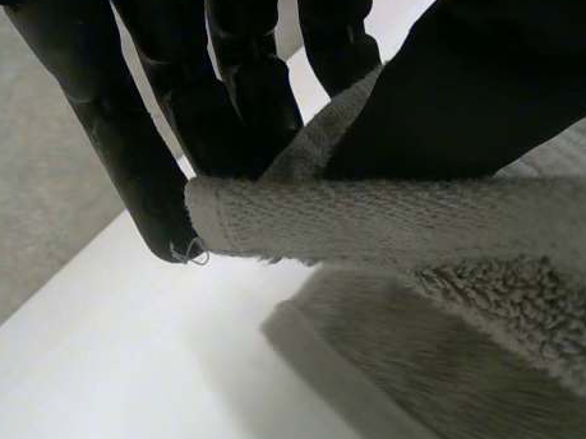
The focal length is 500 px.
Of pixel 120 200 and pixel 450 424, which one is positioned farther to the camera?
pixel 120 200

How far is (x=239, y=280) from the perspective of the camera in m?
0.289

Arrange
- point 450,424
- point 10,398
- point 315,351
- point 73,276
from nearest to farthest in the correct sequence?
point 450,424, point 315,351, point 10,398, point 73,276

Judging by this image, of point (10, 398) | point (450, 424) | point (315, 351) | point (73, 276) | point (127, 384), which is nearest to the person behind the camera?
point (450, 424)

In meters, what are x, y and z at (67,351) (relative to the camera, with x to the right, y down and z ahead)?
(-0.163, 0.096, 0.362)

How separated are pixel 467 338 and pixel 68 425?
235 mm

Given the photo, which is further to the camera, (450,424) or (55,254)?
(55,254)

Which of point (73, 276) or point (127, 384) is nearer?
point (127, 384)

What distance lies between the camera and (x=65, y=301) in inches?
17.58

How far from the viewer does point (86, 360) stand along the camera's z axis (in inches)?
13.08

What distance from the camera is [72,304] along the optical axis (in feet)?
1.416

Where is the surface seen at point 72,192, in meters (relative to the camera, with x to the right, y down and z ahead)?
(-0.228, -0.028, 0.531)

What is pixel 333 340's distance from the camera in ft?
0.678

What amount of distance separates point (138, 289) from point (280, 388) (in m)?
0.197

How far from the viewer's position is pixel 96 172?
538 mm

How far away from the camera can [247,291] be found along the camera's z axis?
0.275 metres

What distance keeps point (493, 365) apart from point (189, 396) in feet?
0.475

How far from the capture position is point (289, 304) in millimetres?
243

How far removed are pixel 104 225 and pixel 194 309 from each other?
0.298 meters

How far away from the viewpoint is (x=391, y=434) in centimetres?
15.9

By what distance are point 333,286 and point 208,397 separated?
0.077m

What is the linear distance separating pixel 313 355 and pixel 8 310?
0.437 metres

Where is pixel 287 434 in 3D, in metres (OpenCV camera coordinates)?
(-0.002, 0.081, 0.184)
